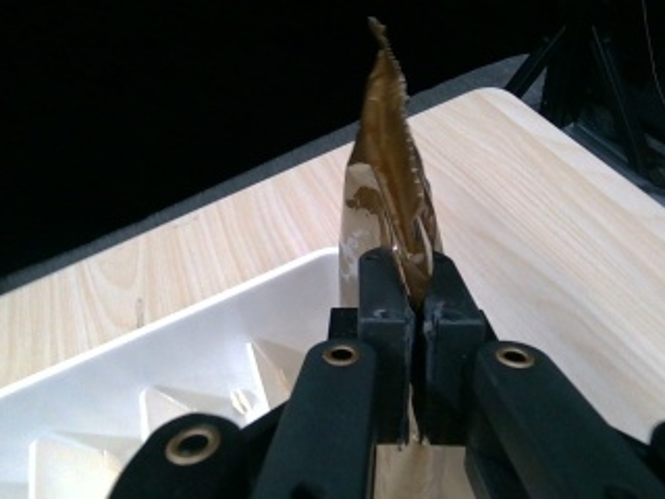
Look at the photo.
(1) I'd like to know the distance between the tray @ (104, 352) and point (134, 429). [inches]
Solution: Approx. 2.6 inches
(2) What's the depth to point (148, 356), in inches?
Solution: Approx. 8.1 inches
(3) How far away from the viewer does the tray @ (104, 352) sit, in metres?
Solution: Approx. 0.194 metres
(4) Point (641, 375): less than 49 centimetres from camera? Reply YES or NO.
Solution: YES
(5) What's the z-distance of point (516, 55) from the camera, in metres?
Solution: Approx. 1.165 metres
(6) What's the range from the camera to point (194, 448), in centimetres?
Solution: Approx. 5.8 centimetres
